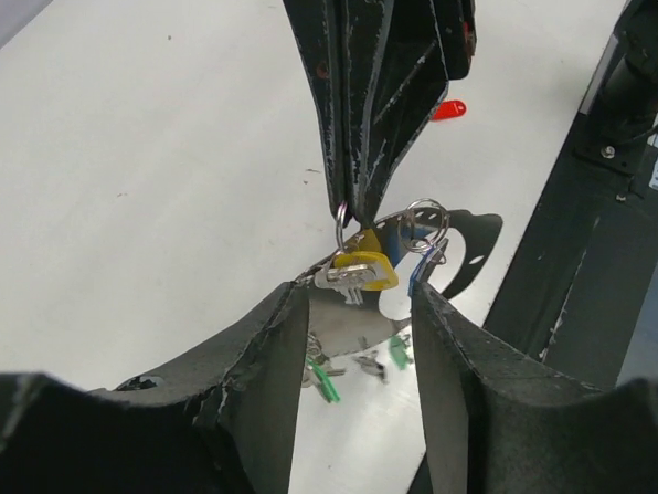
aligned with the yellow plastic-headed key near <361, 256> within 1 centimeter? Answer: no
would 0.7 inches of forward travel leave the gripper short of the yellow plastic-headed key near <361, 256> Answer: yes
